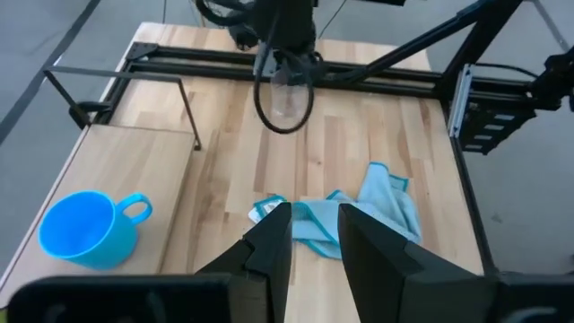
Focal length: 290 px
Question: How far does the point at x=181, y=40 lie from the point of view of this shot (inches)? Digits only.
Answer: 31.8

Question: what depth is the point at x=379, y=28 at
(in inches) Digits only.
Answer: 83.4

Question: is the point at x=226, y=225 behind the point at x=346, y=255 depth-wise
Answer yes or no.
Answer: yes

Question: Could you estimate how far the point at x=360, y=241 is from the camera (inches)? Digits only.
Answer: 3.2

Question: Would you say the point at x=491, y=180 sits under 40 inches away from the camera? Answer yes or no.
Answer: no

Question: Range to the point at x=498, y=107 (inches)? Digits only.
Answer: 28.5

